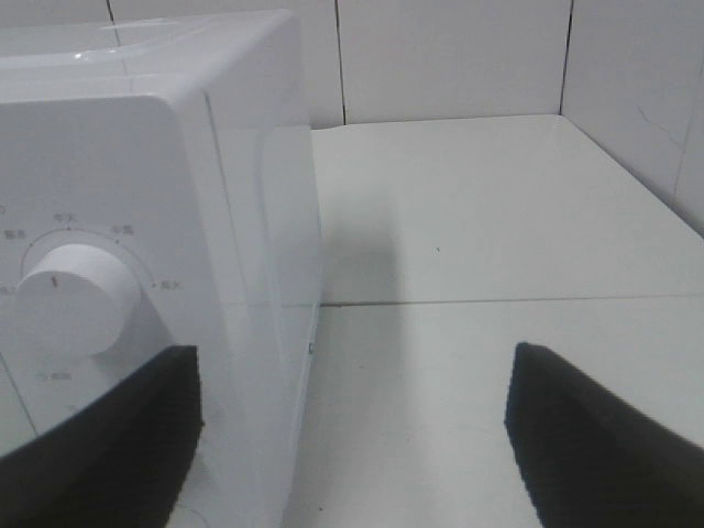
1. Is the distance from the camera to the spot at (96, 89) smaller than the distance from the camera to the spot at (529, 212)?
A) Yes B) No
A) Yes
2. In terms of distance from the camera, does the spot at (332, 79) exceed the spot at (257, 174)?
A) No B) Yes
B) Yes
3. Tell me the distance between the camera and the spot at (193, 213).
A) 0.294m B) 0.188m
B) 0.188m
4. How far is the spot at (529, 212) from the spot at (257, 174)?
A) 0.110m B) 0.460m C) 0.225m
B) 0.460m
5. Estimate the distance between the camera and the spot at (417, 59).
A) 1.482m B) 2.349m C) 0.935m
C) 0.935m
